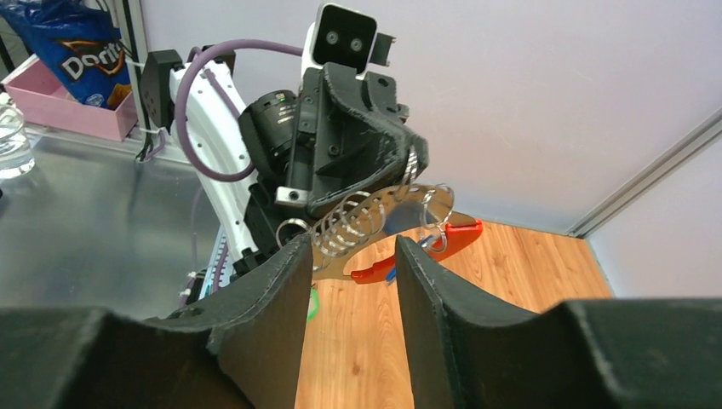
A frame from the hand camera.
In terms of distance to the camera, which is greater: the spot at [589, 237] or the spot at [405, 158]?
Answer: The spot at [589, 237].
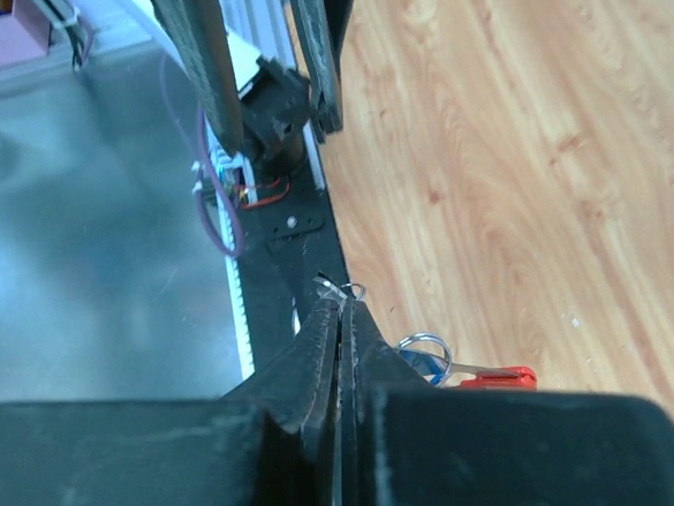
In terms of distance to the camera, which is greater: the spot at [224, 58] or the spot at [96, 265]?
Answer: The spot at [96, 265].
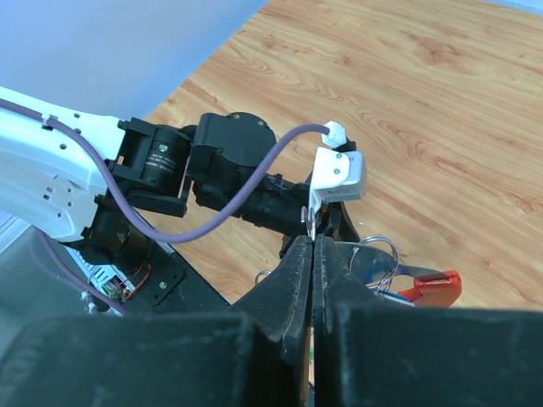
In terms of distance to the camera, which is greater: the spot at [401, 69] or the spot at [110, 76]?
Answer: The spot at [110, 76].
